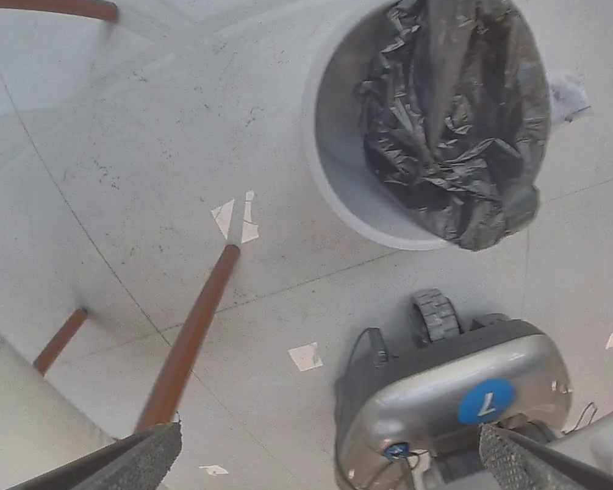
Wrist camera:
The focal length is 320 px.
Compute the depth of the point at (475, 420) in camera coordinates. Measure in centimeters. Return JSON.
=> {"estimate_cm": 42.6}
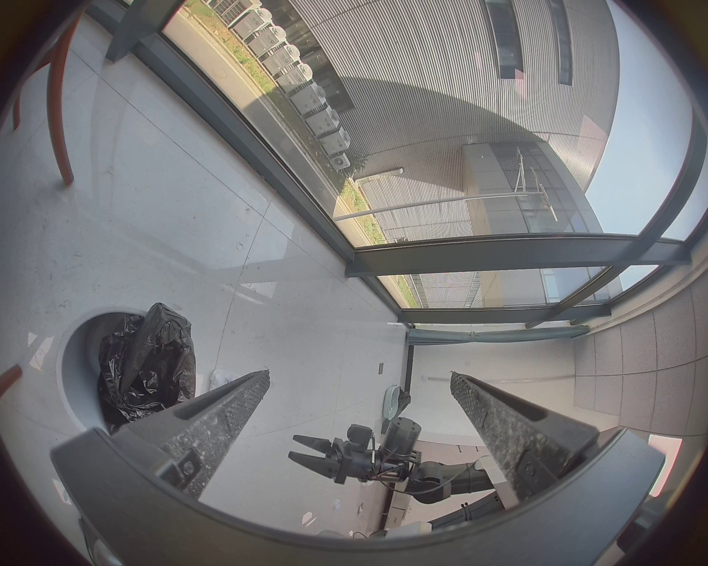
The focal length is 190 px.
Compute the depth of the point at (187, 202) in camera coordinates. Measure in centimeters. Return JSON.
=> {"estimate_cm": 42.0}
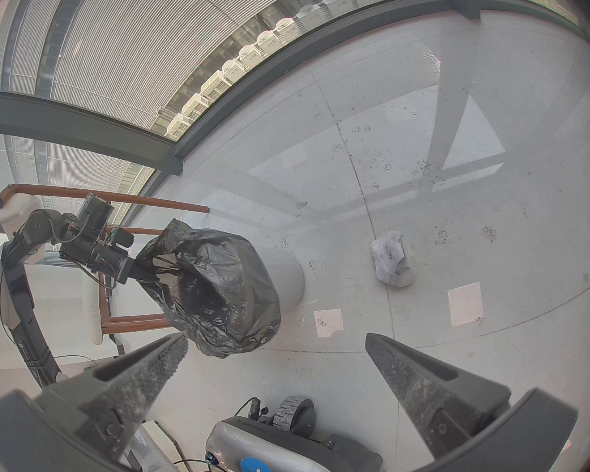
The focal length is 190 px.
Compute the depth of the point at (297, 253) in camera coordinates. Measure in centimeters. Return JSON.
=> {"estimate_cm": 50.7}
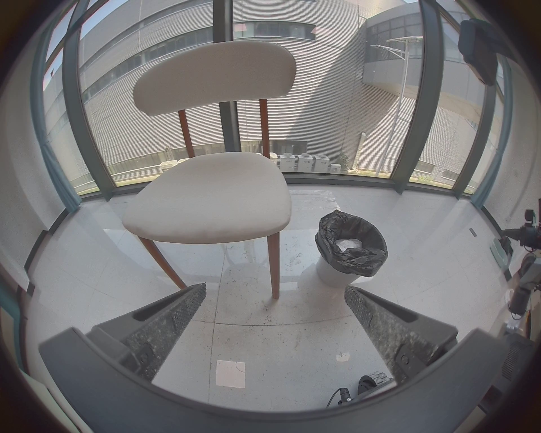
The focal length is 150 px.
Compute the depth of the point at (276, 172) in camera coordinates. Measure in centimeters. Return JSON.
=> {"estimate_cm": 36.4}
